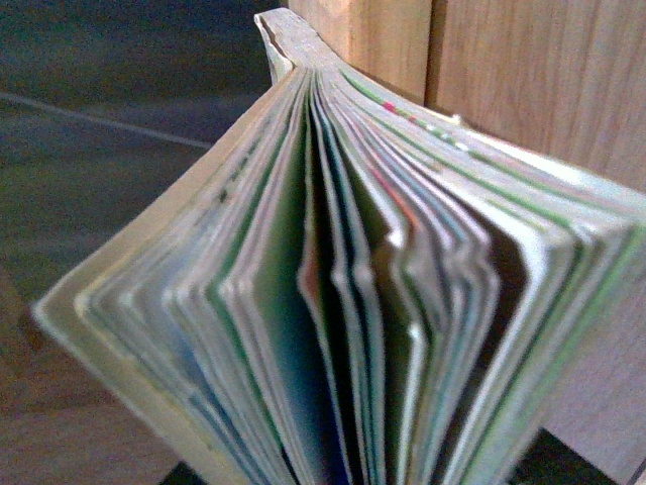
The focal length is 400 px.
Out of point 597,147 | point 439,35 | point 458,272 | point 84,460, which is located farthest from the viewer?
point 84,460

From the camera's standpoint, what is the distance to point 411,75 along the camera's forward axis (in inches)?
3.92

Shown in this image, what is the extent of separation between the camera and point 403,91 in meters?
0.10

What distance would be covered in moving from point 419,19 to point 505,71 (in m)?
0.03

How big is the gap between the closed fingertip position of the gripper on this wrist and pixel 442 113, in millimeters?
62

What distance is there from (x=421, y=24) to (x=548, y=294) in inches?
2.69

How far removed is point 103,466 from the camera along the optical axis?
35.5 cm

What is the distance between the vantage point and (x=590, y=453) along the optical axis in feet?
0.73

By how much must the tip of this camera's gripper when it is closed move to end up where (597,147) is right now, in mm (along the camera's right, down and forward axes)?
(72, -52, 16)

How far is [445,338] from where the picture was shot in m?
0.06

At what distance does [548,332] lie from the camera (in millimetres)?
66

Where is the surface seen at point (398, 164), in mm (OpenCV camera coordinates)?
(14, -15, 73)

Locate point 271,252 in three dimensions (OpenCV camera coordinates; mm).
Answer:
(-8, 1, 61)

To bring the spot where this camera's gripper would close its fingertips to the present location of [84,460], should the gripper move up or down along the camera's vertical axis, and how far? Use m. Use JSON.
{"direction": "down", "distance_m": 0.171}

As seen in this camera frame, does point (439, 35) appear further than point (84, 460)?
No

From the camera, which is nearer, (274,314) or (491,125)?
(274,314)

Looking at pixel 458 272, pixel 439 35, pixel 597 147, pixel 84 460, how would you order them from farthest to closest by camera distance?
pixel 84 460, pixel 597 147, pixel 439 35, pixel 458 272

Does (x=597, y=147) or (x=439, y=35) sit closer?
(x=439, y=35)

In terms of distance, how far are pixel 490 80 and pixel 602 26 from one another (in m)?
0.03

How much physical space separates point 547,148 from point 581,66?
0.85 inches

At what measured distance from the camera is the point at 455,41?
0.10m

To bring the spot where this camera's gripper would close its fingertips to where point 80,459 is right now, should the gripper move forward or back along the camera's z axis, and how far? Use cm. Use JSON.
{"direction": "forward", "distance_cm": 26.2}

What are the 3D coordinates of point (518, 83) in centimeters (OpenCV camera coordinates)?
(5.0, -4.2, 10.3)

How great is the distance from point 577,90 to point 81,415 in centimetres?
48.1

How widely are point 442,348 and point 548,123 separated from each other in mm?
83

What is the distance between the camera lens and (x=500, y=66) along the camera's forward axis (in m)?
0.10

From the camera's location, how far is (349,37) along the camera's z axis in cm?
9.5
